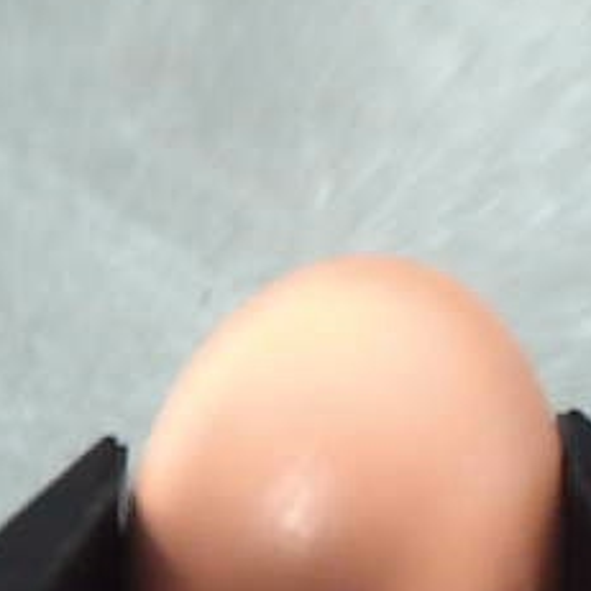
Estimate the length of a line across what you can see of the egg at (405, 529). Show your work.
Physical span: about 3.7 cm
Opposite edges: (131, 529), (556, 529)
Span in the image = 556 - 131 = 425 px
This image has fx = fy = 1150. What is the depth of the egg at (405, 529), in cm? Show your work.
Depth = focal length * physical span / span in the image = 1150 * 3.7 / 425 = 10.0 cm
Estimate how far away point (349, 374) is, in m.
0.100
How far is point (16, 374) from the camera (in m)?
0.306
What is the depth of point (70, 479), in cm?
10.7
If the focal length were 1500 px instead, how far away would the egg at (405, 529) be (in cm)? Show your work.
Depth = focal length * physical span / span in the image = 1500 * 3.7 / 425 = 13.1 cm
